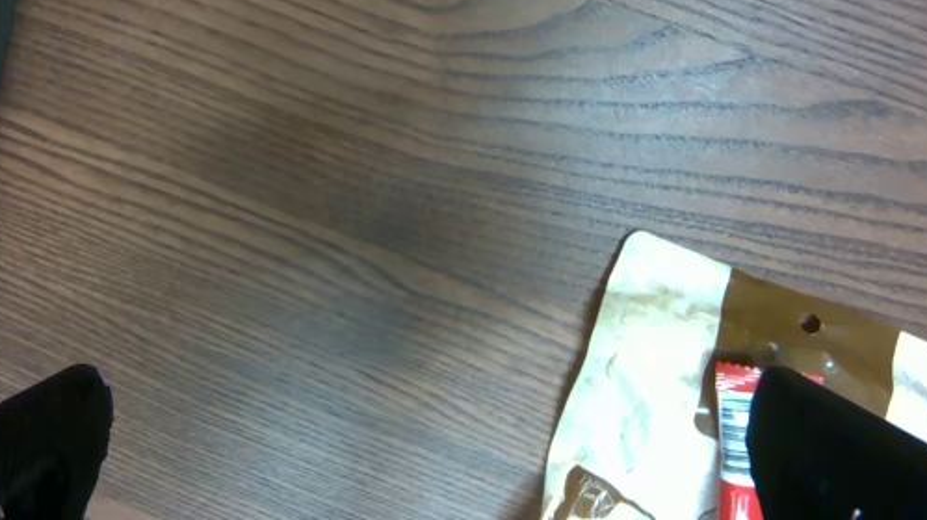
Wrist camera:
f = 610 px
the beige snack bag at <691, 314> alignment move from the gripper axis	10.9 centimetres right, 8.0 centimetres down
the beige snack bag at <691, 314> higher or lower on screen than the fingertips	higher
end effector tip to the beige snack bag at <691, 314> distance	18.3 centimetres
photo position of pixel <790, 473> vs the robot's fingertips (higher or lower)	lower
